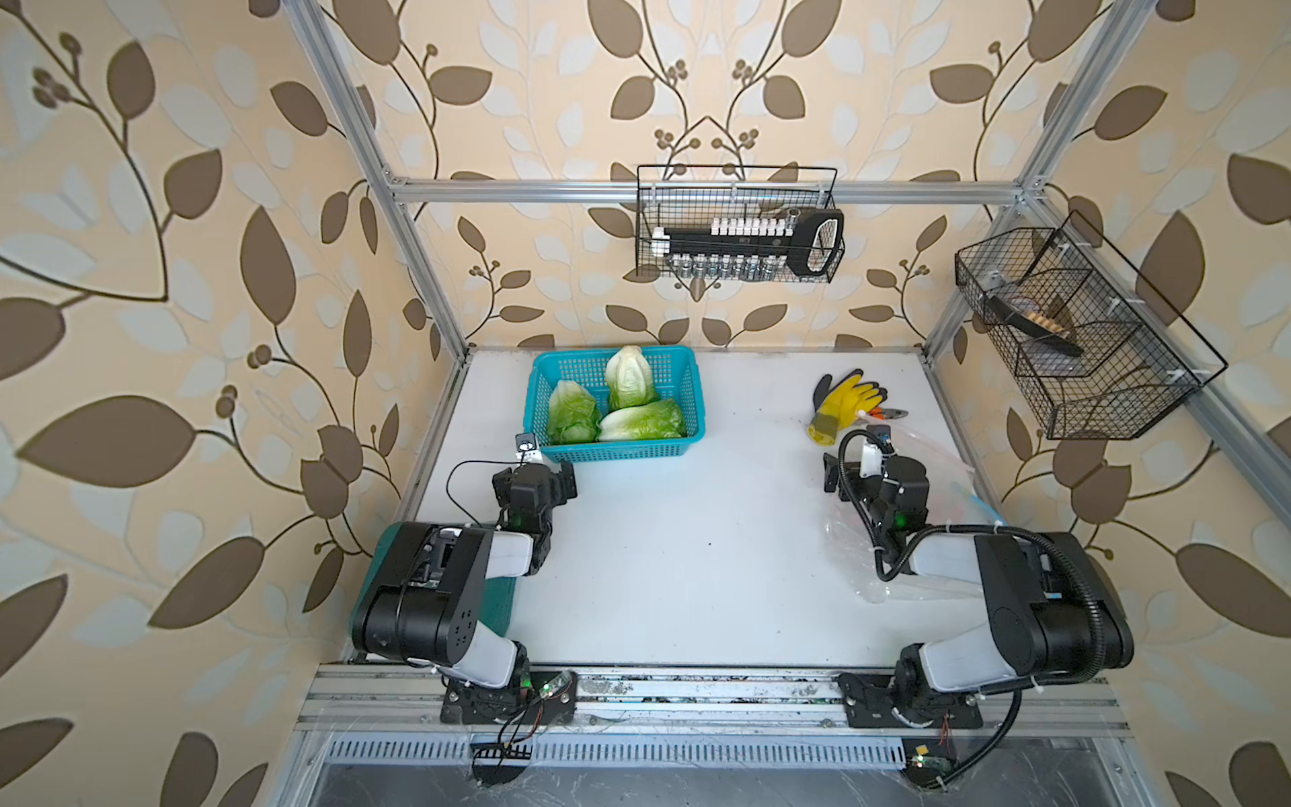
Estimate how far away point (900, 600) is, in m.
0.838
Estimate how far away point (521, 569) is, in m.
0.663
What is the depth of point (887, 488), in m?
0.739
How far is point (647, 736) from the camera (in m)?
0.726
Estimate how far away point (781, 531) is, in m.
0.909
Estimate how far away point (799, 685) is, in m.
0.767
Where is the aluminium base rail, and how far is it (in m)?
(707, 721), 0.747 m
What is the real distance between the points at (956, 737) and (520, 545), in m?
0.690
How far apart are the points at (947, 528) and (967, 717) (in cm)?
33.9
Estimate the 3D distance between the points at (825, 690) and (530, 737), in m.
0.451
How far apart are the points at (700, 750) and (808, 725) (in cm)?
16.6
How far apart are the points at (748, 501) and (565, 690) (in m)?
0.443
